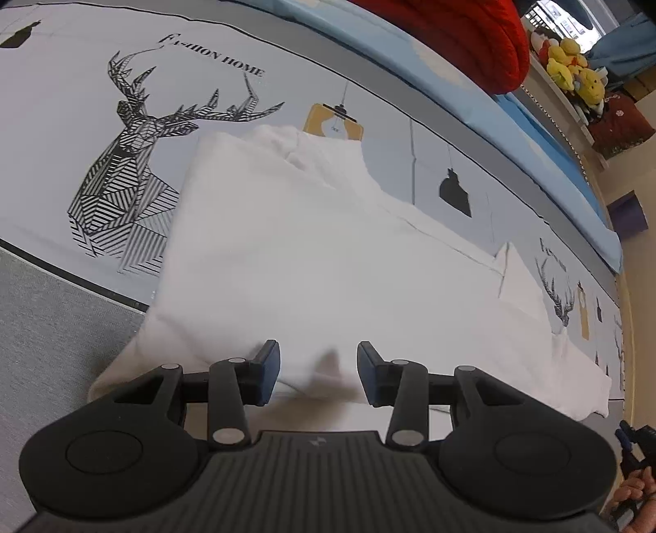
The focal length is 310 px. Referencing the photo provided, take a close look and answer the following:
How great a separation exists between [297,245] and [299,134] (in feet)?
0.36

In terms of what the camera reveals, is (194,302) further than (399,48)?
No

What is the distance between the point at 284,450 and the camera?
56 millimetres

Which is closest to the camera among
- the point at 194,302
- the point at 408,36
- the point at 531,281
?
the point at 194,302

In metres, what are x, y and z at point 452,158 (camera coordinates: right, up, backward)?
(0.179, 0.159, -0.367)

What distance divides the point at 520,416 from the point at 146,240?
210mm

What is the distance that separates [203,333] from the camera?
177mm

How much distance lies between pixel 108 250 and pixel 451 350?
0.29 metres

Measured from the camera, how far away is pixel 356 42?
35.4cm

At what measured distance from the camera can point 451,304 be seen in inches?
10.93

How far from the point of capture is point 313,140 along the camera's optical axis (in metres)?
0.26

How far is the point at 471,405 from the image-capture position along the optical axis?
0.230ft

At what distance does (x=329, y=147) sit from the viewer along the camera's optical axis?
0.854 ft

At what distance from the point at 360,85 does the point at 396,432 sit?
0.39 metres

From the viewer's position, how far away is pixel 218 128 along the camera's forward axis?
224mm

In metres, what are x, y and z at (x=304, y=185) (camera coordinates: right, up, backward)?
(-0.013, 0.074, -0.242)

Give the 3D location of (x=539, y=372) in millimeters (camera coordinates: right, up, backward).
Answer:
(302, -134, -325)

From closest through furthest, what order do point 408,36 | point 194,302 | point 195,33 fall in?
point 194,302
point 195,33
point 408,36

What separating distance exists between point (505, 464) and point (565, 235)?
0.70m

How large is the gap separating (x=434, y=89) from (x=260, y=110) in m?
0.32

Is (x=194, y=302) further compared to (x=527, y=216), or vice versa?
(x=527, y=216)

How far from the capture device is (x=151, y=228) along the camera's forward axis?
17.9 centimetres
